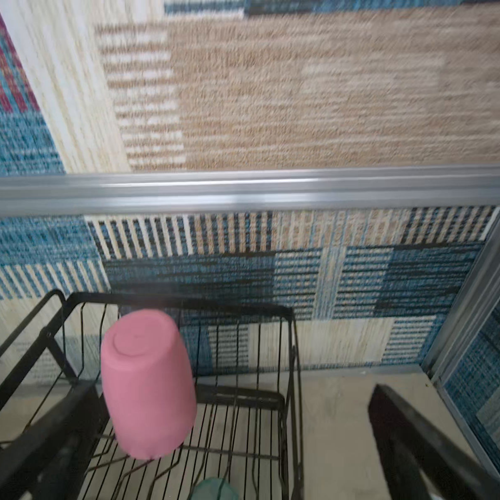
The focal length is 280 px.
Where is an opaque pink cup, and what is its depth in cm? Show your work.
Location: (147, 377)
Edges: (130, 313), (165, 454)
Span in pixels = sqrt((165 - 130)**2 + (454 - 313)**2) = 145 px
Actual span ~ 12.2 cm
Distance = focal length * actual span / span in pixels = 280 * 12.2 / 145 = 23.6 cm
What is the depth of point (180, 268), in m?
0.42
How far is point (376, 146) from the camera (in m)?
0.33
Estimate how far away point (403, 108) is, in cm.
31.2
